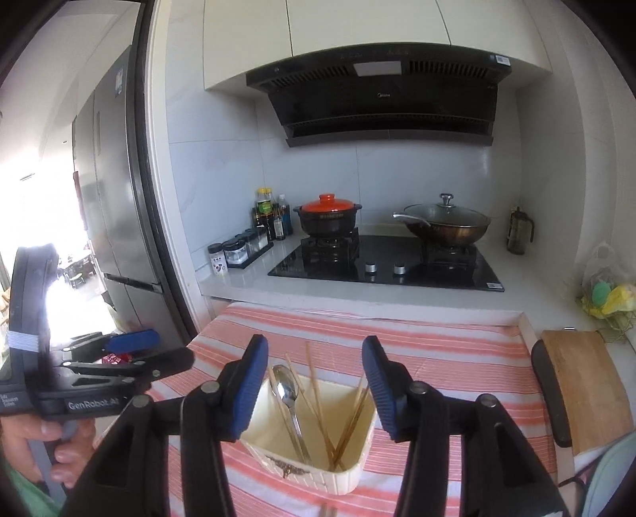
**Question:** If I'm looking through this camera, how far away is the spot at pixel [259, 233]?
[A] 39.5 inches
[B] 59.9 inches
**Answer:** [A] 39.5 inches

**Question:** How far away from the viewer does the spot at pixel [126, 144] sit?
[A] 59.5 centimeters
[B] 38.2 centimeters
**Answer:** [A] 59.5 centimeters

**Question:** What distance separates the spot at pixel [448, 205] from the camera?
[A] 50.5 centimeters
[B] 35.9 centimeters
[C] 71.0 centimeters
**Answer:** [C] 71.0 centimeters

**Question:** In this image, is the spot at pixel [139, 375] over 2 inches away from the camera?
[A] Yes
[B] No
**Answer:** [A] Yes

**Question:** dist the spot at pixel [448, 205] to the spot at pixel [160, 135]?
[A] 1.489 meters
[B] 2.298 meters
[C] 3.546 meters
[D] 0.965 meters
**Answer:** [D] 0.965 meters

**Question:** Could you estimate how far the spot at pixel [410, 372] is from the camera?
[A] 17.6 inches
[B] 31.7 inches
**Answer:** [A] 17.6 inches

